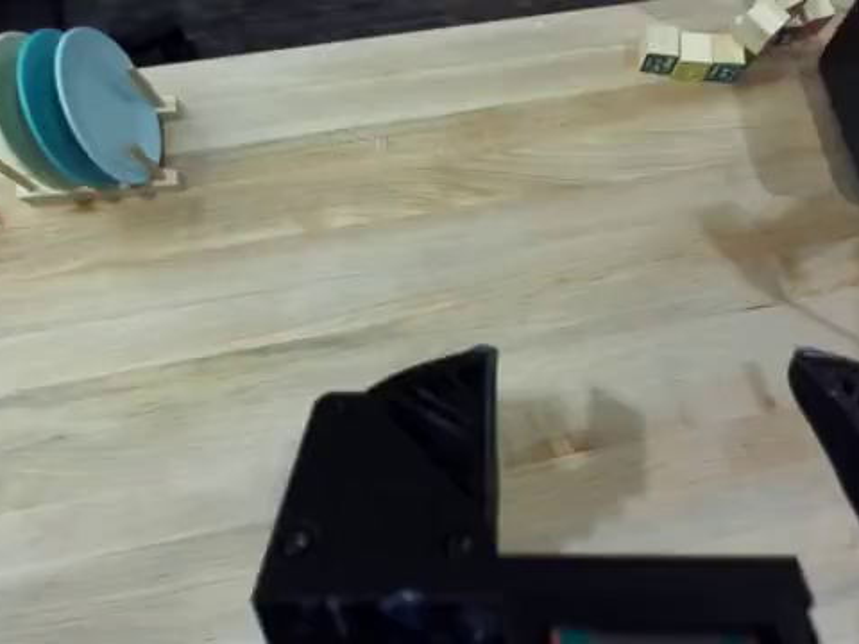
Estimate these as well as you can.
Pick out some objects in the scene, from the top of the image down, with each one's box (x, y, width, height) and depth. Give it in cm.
- wooden alphabet block: [773, 14, 32, 33]; 62.6 cm
- wooden alphabet block: [639, 25, 43, 50]; 59.9 cm
- blue plate: [55, 27, 108, 157]; 49.9 cm
- blue plate: [16, 29, 100, 159]; 45.9 cm
- wooden alphabet block: [671, 32, 77, 50]; 59.8 cm

